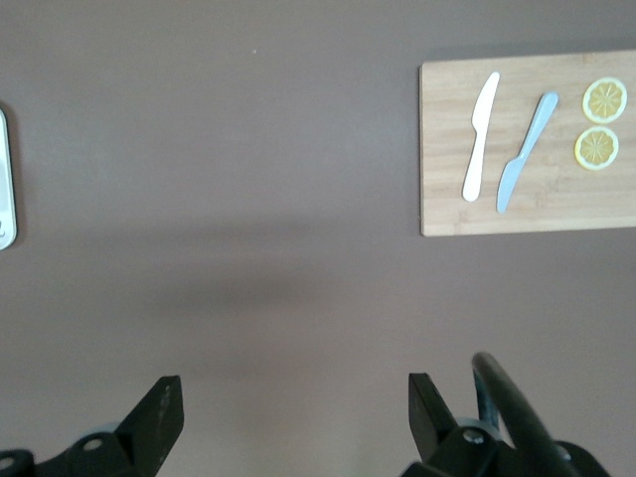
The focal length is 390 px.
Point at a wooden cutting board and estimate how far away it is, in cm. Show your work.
Location: (557, 196)
Edge pixels: (525, 57), (532, 231)
Span in pixels = sqrt((532 - 525)^2 + (231 - 57)^2) = 174 px
Real span: about 23.9 cm
Depth = focal length * real span / span in pixels = 390 * 23.9 / 174 = 53.6 cm
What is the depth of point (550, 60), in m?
0.515
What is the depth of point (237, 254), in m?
0.576
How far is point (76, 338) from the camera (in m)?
0.604
